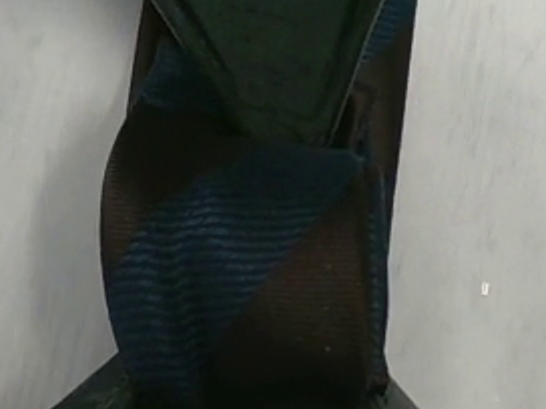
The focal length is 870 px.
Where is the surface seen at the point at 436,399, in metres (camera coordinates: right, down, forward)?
(0.031, 0.037, 0.164)

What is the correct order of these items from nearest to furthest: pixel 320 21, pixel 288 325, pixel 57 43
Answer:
1. pixel 288 325
2. pixel 320 21
3. pixel 57 43

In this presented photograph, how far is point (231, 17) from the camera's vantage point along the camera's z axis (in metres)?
0.135

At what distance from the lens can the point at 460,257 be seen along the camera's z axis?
17.3 centimetres

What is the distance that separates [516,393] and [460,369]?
13mm

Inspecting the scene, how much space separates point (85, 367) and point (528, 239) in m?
0.092

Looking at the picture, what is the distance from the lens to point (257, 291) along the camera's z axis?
11.3 cm

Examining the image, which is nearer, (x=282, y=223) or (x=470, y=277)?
(x=282, y=223)

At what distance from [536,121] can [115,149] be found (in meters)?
0.099

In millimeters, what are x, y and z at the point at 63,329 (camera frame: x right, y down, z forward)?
(-37, 22, 152)

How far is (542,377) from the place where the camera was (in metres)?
0.170

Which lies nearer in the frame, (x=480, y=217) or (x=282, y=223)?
(x=282, y=223)

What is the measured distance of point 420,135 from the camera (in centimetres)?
17.8

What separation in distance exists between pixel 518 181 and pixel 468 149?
13 millimetres

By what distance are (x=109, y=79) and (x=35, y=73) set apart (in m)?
0.014

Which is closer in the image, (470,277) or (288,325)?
(288,325)

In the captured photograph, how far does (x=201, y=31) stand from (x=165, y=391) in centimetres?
5.5

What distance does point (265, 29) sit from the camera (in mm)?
136

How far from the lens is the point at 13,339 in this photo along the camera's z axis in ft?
0.491

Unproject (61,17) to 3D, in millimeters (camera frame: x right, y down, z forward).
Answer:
(-40, -35, 168)

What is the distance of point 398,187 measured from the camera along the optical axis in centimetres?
17.4

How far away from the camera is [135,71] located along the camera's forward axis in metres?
0.165

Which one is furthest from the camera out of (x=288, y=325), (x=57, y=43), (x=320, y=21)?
(x=57, y=43)
